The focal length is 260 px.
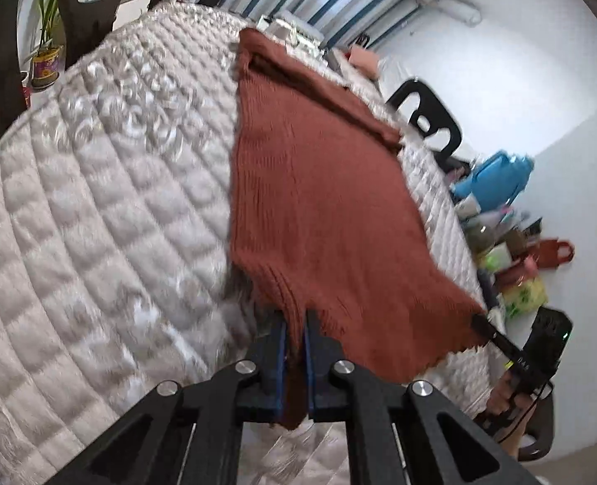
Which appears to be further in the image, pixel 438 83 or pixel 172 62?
pixel 438 83

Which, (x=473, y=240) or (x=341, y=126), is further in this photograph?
(x=473, y=240)

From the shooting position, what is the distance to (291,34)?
1.262 metres

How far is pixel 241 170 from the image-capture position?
0.199m

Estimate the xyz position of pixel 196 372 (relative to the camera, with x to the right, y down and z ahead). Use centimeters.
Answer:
(-5.8, 7.4, 12.3)

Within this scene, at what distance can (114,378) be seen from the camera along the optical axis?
3.67 inches

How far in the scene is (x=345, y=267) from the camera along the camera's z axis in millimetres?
220

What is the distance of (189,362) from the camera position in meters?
0.124

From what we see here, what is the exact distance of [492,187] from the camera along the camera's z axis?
0.698 m

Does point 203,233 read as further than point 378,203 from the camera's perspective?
No

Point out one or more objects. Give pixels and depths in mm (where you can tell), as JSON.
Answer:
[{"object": "quilted beige table cover", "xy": [102, 197], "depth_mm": 128}, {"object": "potted plant", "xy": [46, 56]}, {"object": "rust-brown knit garment", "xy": [321, 197], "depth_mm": 243}, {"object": "blue jug", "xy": [491, 180], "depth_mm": 691}]

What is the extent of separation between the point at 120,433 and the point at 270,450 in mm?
121

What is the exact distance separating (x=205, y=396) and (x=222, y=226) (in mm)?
132

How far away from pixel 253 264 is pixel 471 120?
283.9cm

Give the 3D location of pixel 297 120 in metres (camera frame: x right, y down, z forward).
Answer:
(-0.001, -0.148, 0.285)

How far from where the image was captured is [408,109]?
30.71 inches

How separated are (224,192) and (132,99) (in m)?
0.132

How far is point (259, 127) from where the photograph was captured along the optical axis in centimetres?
23.6
